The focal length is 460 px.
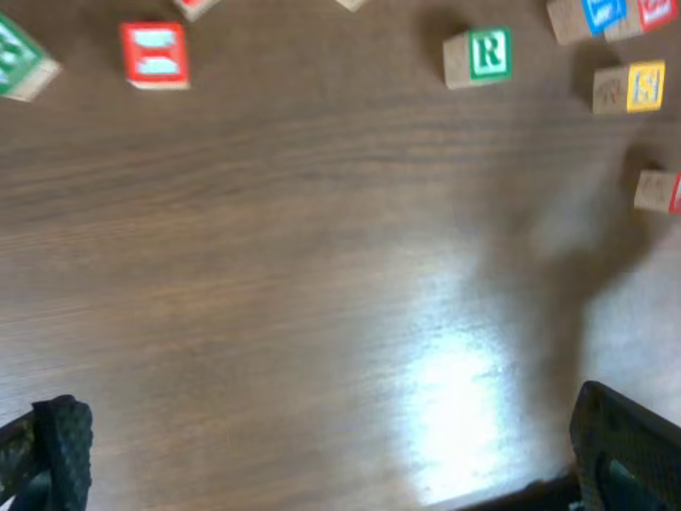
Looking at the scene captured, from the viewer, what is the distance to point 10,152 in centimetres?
25.6

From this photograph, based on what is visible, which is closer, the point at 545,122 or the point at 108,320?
the point at 108,320

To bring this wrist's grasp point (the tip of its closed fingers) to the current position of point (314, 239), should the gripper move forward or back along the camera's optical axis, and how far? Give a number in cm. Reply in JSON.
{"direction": "forward", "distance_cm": 22.6}

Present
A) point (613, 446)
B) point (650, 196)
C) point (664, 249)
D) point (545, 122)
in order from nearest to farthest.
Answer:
point (613, 446), point (545, 122), point (650, 196), point (664, 249)

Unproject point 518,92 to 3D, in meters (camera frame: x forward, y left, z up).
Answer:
(0.341, -0.129, 0.118)

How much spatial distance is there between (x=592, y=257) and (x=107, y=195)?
0.38m

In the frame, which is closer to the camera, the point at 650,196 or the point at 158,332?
the point at 158,332

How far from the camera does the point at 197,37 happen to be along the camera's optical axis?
0.891 feet

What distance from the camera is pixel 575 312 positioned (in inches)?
15.91

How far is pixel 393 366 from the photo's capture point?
36.4cm

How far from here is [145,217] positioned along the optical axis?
0.937ft

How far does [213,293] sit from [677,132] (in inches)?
15.51

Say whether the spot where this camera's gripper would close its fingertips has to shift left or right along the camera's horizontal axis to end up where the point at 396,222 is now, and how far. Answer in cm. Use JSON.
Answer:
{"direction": "right", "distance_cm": 4.6}

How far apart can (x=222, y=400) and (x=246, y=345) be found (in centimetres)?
4.5

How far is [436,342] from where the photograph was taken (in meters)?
0.37

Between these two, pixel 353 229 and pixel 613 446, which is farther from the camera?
pixel 353 229

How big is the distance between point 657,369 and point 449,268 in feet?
0.84

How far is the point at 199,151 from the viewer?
286mm

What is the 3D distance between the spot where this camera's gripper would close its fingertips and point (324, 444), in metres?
0.29

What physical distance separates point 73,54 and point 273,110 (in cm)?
11.9

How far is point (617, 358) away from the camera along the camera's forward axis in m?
0.43

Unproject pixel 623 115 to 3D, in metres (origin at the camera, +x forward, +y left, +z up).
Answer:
(0.373, -0.223, 0.110)

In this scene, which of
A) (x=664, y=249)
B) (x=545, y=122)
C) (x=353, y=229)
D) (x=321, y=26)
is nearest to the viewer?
(x=321, y=26)

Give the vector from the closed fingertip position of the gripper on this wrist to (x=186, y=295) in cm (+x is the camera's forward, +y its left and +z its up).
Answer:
(20.9, 9.8, 0.7)

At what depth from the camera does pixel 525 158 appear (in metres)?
0.35

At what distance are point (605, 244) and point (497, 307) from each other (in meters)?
0.11

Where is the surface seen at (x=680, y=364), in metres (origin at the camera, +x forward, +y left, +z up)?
(0.457, -0.326, -0.105)
